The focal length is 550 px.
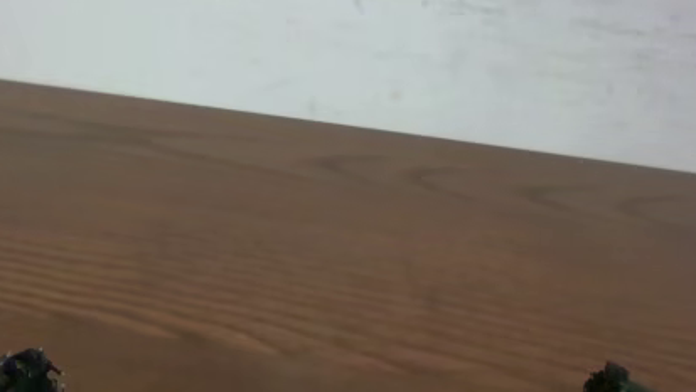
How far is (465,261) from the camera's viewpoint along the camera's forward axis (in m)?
0.42

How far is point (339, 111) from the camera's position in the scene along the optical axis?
0.62 m

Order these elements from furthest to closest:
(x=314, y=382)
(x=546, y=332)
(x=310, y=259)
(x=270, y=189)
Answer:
(x=270, y=189) > (x=310, y=259) > (x=546, y=332) > (x=314, y=382)

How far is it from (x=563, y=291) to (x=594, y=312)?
2.5 centimetres

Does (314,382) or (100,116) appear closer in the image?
(314,382)

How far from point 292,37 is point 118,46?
7.56 inches

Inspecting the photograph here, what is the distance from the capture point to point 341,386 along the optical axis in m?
0.30

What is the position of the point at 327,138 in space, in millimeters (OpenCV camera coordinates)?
(-22, -60, 583)

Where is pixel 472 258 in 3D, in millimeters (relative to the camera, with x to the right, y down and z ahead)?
(95, 48, 428)

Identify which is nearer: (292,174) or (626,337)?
(626,337)

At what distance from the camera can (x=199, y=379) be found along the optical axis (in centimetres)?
29.1

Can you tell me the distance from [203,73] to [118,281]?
316 millimetres

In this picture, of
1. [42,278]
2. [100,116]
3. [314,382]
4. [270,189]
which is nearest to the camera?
[314,382]

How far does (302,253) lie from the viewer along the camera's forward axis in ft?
1.33

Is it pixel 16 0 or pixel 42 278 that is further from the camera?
pixel 16 0

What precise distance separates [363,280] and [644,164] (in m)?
0.42

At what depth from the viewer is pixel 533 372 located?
0.33 m

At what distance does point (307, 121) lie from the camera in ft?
2.02

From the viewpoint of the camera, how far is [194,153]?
515 mm

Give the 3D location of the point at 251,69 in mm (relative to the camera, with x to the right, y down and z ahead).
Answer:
(-106, -137, 596)

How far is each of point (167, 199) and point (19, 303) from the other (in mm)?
148

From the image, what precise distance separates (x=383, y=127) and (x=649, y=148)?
0.30 meters

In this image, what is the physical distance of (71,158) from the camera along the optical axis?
1.567 ft
